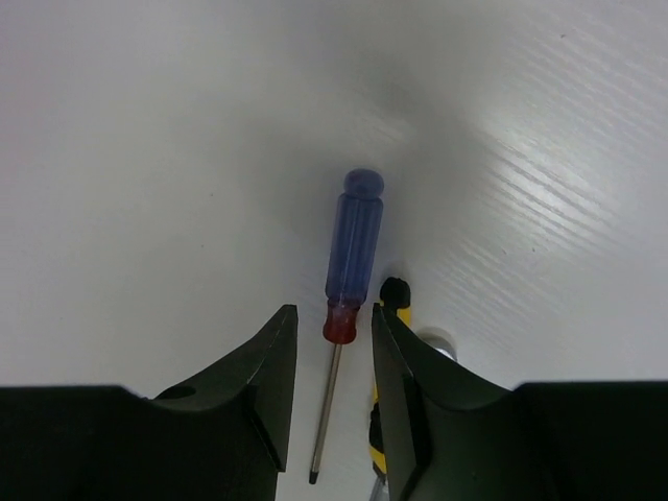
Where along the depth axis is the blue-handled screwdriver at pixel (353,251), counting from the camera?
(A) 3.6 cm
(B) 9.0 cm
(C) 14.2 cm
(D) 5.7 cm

C

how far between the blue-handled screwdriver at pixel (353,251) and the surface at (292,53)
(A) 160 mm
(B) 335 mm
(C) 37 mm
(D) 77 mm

D

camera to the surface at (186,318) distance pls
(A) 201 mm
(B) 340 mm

A

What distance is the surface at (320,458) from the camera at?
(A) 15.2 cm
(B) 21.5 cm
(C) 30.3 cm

B

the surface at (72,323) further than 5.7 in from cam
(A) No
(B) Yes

B

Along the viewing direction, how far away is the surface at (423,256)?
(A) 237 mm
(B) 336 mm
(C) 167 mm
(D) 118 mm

C

